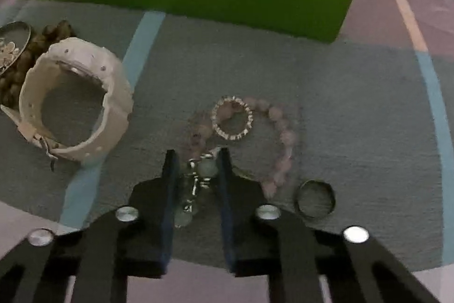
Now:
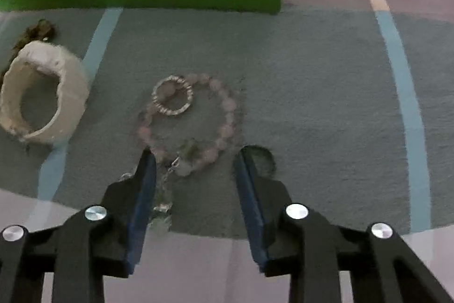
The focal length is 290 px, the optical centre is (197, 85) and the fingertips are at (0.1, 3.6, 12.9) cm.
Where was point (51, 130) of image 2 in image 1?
[89, 146]
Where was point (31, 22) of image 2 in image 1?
[52, 16]
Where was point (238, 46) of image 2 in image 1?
[296, 73]
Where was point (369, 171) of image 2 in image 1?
[412, 208]
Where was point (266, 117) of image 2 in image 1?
[324, 151]
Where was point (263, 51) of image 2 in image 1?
[320, 81]
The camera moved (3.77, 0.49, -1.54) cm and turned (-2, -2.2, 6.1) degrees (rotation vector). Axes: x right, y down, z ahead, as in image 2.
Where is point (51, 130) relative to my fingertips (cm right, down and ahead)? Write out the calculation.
Same point in image 1: (89, 146)
Lens distortion: too large to triangulate
Depth by eye ~ 14.1 cm
Right of the camera ~ -7.9 cm
Down from the camera ~ 2.4 cm
Offset = (right, down, depth) - fingertips = (-7.9, 2.4, 14.1) - (0.1, 3.6, 12.9) = (-8.0, -1.2, 1.2) cm
Between the fingers? no
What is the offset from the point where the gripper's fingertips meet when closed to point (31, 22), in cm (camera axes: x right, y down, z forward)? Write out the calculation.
Same point in image 1: (52, 16)
Lens distortion: too large to triangulate
Depth by eye ~ 22.6 cm
Right of the camera ~ -15.1 cm
Down from the camera ~ -5.7 cm
Offset = (right, down, depth) - fingertips = (-15.1, -5.7, 22.6) - (0.1, 3.6, 12.9) = (-15.2, -9.3, 9.7) cm
Between the fingers? no
